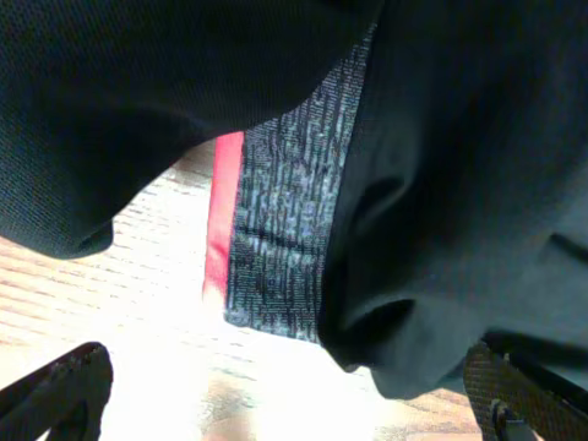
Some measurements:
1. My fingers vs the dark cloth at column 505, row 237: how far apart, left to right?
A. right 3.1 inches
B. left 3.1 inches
A.
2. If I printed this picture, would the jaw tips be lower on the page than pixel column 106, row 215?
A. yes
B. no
A.
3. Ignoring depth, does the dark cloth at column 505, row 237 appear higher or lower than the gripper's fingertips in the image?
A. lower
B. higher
B.
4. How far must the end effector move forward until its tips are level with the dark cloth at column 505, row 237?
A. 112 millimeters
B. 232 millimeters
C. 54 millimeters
C.
